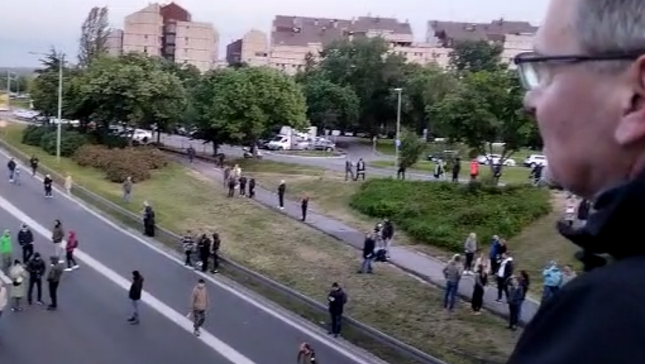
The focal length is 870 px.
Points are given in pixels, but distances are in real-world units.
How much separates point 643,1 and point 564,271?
18.9 meters

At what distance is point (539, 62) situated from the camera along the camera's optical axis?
4.78ft

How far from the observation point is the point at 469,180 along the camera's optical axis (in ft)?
118

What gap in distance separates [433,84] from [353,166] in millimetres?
17917

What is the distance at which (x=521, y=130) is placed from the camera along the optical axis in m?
32.9

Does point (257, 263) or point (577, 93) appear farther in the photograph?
point (257, 263)

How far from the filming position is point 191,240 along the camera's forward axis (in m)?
24.3

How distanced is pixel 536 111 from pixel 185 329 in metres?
17.3

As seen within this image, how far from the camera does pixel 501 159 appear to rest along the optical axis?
34.7 meters

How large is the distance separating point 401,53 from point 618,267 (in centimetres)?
7451

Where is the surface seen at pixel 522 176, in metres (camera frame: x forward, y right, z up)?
(42.44, 9.71, 0.27)

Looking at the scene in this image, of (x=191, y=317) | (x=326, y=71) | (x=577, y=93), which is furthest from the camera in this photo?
(x=326, y=71)

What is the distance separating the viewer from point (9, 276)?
20.2m

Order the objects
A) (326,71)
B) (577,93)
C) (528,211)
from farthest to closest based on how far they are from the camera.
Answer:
(326,71), (528,211), (577,93)

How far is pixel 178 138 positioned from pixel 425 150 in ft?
98.7

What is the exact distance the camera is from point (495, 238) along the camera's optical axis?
76.2 ft

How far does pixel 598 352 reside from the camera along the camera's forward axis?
1.01m

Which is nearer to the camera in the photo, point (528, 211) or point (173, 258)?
point (173, 258)

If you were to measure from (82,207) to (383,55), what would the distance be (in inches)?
1593

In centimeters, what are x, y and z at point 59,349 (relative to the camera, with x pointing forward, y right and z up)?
(1630, -489, -312)

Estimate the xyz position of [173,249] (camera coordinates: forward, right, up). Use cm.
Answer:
(2655, -454, -204)

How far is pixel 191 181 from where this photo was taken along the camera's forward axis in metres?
40.8

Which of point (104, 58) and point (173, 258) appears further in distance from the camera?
point (104, 58)
